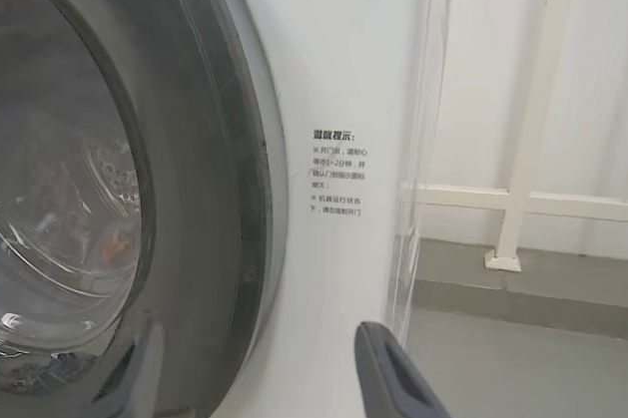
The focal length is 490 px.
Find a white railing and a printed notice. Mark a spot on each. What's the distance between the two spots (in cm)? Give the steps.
White railing: at (515, 201), depth ≈ 94.5 cm
Printed notice: at (337, 169), depth ≈ 25.8 cm
Gap across the image ≈ 48.6 cm
Depth gap = 94.5 − 25.8 = 68.7 cm
Straight-line distance = √(gap across the image² + depth gap²) = √(48.6² + 68.7²) = 84.2 cm
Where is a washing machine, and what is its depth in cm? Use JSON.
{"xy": [165, 179], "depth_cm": 25.8}
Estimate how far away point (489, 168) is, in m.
0.97
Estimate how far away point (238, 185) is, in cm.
24.0
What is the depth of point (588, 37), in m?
0.83
